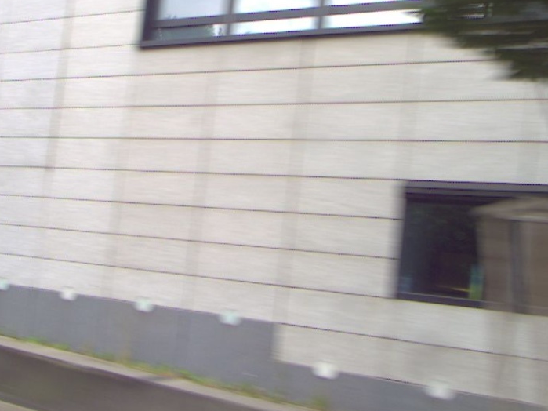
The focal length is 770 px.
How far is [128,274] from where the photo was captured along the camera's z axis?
11871mm

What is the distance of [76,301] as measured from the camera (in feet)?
40.0

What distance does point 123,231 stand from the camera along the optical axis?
1203 centimetres

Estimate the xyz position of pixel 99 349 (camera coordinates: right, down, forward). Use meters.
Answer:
(-2.75, 2.17, 11.86)

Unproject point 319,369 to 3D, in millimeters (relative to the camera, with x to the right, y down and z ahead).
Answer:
(582, 2110, 10344)

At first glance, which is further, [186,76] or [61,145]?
[61,145]

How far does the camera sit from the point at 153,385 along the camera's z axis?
10164 mm

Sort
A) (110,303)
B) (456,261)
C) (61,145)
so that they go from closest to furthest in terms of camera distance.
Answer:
(110,303), (61,145), (456,261)

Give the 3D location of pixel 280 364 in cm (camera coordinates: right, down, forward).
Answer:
(7, 210, 1061)

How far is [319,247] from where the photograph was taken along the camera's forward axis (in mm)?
10666

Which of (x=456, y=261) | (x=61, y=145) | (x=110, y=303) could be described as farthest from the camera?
(x=456, y=261)

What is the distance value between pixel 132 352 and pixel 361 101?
4900mm

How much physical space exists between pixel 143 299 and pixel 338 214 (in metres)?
3.28

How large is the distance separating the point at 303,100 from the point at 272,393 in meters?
3.96

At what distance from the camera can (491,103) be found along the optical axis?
1003 centimetres

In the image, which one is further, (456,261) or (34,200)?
(456,261)

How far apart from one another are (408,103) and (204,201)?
320 centimetres

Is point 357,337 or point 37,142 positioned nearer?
point 357,337

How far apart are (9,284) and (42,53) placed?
391 centimetres

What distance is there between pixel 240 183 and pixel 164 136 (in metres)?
1.55

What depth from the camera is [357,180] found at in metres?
10.6

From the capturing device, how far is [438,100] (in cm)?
1031

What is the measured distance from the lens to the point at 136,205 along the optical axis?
12001 mm
